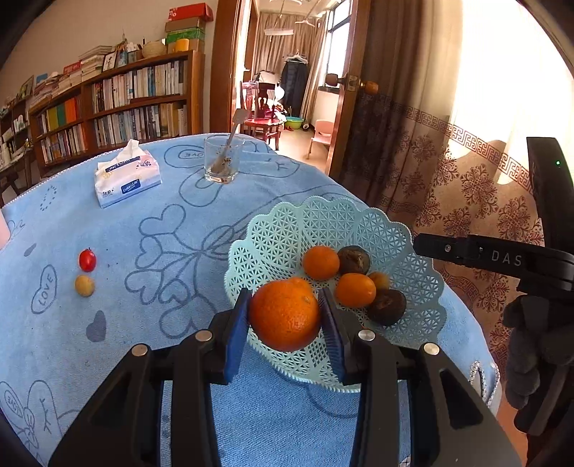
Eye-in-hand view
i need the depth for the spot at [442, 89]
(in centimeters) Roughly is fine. 50 centimeters.
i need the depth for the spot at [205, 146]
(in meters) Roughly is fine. 0.34 meters.
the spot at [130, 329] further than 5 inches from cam Yes.
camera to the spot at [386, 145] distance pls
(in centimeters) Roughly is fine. 89 centimeters.
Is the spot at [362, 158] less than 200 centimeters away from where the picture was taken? Yes.
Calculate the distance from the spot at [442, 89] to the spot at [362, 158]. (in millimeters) 547 millimeters.
